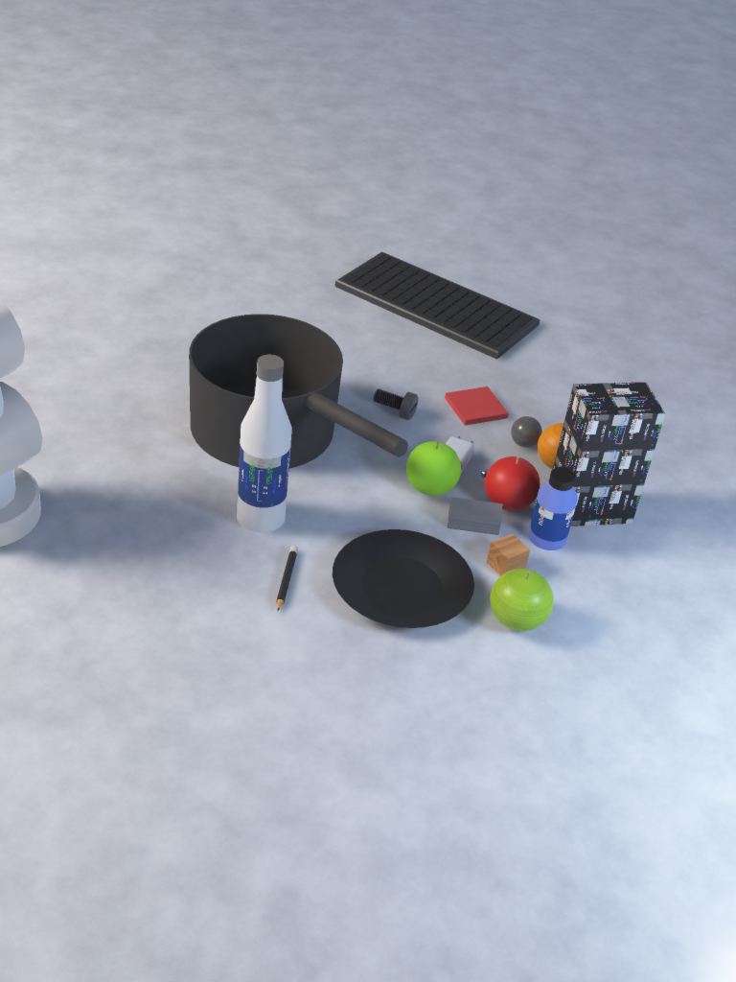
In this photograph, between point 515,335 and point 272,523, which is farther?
point 515,335

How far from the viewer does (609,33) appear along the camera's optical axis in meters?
3.09

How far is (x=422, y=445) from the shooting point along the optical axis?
165.3 centimetres

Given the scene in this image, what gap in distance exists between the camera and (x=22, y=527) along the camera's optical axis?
1.52 m

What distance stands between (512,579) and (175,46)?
1.76 m

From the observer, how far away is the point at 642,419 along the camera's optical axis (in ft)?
5.10

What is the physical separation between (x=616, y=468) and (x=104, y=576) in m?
0.63

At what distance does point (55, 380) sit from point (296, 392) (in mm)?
334

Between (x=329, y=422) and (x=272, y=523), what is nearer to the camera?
(x=272, y=523)

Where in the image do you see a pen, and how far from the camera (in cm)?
(287, 576), 151.4 cm

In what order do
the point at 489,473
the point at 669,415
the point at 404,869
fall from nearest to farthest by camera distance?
the point at 404,869, the point at 489,473, the point at 669,415

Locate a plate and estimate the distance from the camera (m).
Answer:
(402, 578), 1.539 m

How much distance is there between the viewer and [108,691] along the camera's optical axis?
1365 mm

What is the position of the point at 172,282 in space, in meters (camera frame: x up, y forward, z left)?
(0.325, 2.015, 0.304)

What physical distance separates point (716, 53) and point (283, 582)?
213.6 centimetres

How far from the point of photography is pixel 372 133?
251.5 cm

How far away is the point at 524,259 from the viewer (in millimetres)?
2185

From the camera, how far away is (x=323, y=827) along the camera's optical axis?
1.26 m

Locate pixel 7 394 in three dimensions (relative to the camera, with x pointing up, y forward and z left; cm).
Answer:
(11.0, 147.8, 41.3)
